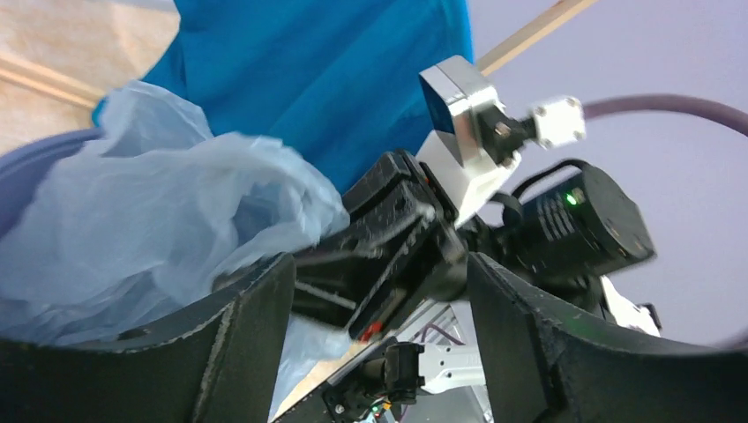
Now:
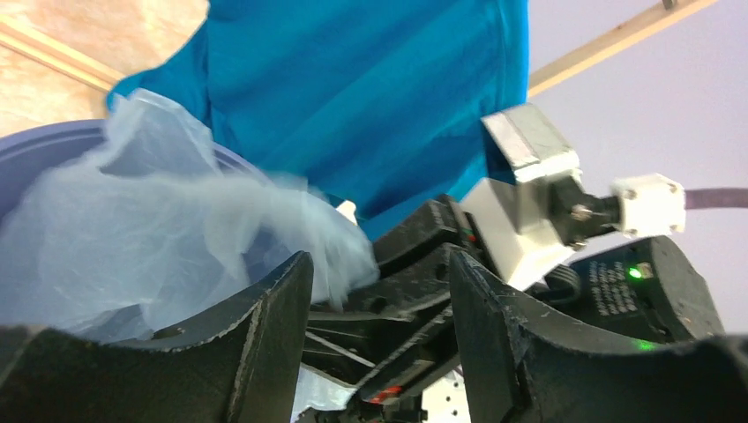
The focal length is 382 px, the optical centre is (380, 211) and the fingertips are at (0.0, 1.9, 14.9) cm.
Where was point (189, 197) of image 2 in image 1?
[186, 167]
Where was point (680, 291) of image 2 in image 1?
[610, 211]
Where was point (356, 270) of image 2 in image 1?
[328, 215]
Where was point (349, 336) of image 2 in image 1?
[328, 282]
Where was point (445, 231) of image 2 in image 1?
[401, 174]
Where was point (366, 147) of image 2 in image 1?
[339, 134]
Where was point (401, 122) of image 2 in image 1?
[367, 107]
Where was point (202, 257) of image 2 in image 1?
[200, 223]
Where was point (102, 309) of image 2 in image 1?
[123, 276]
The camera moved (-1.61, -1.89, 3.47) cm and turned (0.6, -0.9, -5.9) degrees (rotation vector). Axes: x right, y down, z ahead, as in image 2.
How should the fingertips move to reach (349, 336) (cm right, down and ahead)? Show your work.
Match in image 1: (328, 282)
Lens distortion: small
Corrected for the turn = (328, 282) rotated by (-0.6, 0.9, 5.9) degrees = (327, 281)
Disparity in y = 281 − 336 = -55 px
Pixels from centre = 281 − 211 = 70 px
Depth = (focal length × move down − pixels from centre × move ahead) ÷ disparity = (382 × (-1.89) − 70 × 3.47) ÷ (-55) = (-721.98 − 242.9) ÷ (-55) = -964.88 ÷ (-55) = 17.5 cm
Right of the camera = (x − centre x) × depth ÷ focal length = (349 − 380) × 17.5 ÷ 382 = -1.4 cm
Down from the camera = (y − centre y) × depth ÷ focal length = (336 − 211) × 17.5 ÷ 382 = 5.7 cm
From the fingertips = (right, down, depth) − fingertips = (-1.4, 5.7, 17.5) − (0.0, 1.9, 14.9) = (-1.4, 3.8, 2.6) cm
Is that point where the fingertips would close? no
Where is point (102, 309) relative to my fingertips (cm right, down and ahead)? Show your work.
Match in image 1: (123, 276)
Lens distortion: small
Corrected for the turn = (123, 276) rotated by (-0.6, 0.9, 5.9) degrees = (126, 253)
Disparity in y = 253 − 309 = -56 px
Pixels from centre = 253 − 211 = 42 px
Depth = (focal length × move down − pixels from centre × move ahead) ÷ disparity = (382 × (-1.89) − 42 × 3.47) ÷ (-56) = (-721.98 − 145.74) ÷ (-56) = -867.72 ÷ (-56) = 15.5 cm
Right of the camera = (x − centre x) × depth ÷ focal length = (102 − 380) × 15.5 ÷ 382 = -11.3 cm
Down from the camera = (y − centre y) × depth ÷ focal length = (309 − 211) × 15.5 ÷ 382 = 4.0 cm
From the fingertips = (right, down, depth) − fingertips = (-11.3, 4.0, 15.5) − (0.0, 1.9, 14.9) = (-11.3, 2.1, 0.6) cm
Is that point where the fingertips would close? no
